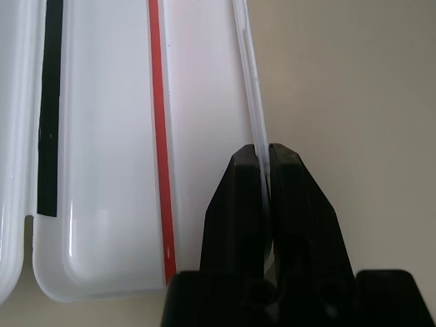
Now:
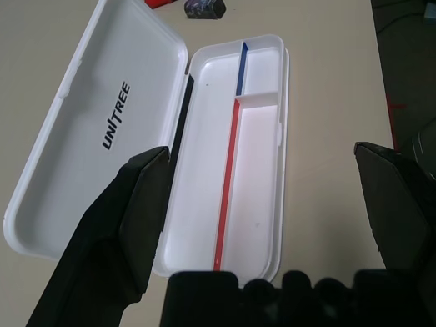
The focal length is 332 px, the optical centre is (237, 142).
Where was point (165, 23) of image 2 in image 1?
out of view
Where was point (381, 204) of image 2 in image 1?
on the gripper
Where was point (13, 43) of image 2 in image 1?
out of view
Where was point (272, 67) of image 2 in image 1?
out of view
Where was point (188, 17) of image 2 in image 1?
out of view
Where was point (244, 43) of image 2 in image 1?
out of view
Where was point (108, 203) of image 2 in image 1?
on the gripper
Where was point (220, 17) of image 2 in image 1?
out of view
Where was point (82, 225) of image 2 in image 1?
on the gripper
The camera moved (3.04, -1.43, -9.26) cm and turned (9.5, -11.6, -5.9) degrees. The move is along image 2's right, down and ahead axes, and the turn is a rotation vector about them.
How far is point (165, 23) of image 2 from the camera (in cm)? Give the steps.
Match in image 1: out of view, so can't triangulate
Depth ~ 28.2 cm
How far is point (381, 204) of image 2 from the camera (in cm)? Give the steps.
Match in image 1: it moves with the camera, so can't triangulate
Depth ~ 10.0 cm
